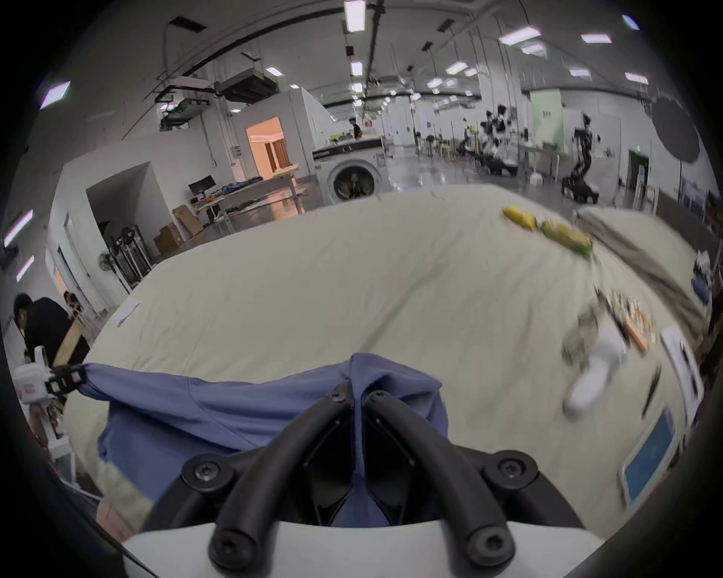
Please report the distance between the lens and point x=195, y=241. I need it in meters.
Roughly 3.72 meters.
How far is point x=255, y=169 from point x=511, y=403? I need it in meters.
Best guess: 7.42 meters.
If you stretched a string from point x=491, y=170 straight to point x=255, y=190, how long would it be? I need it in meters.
Estimated: 4.31 meters.
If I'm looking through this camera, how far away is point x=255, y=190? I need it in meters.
Maybe 1.50 meters.
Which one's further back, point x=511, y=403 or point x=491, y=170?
Point x=491, y=170, I'd say.
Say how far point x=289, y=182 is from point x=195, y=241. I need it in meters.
roughly 3.77 meters
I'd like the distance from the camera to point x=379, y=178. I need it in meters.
1.65 meters from the camera.
